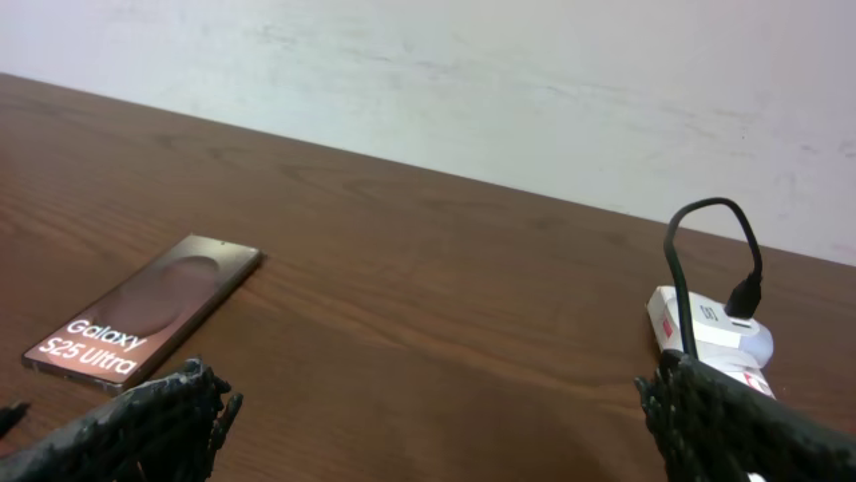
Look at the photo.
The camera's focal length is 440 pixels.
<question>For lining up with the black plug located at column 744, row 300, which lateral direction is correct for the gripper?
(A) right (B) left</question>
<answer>(A) right</answer>
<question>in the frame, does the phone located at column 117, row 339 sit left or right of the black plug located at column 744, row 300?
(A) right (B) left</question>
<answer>(B) left</answer>
